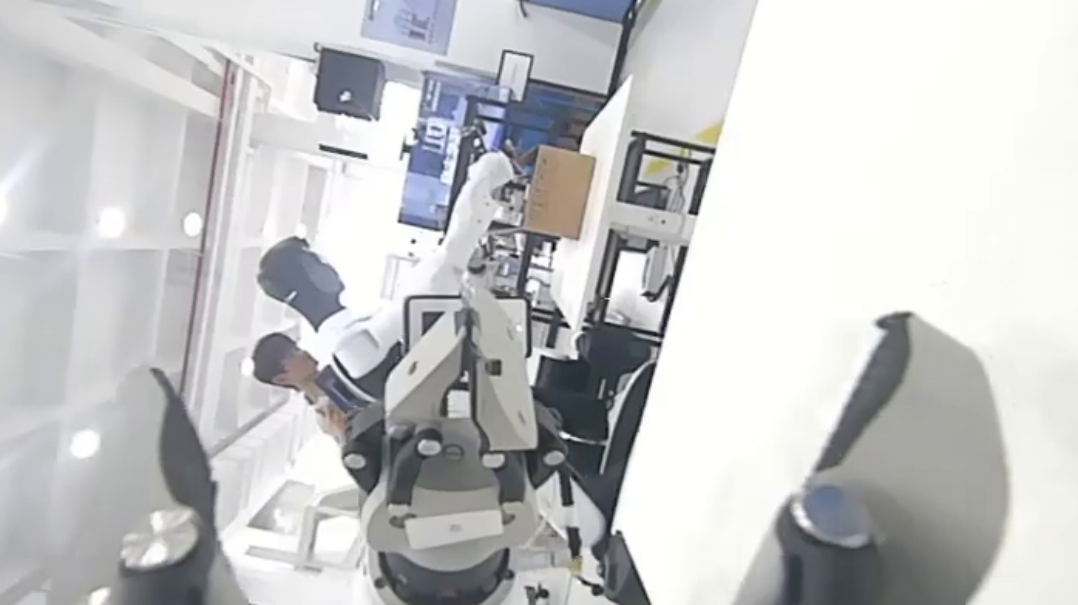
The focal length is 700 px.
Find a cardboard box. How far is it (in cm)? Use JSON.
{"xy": [561, 181], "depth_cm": 188.0}
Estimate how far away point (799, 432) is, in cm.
37.4
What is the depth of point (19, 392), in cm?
381.1
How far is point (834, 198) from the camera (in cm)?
38.7
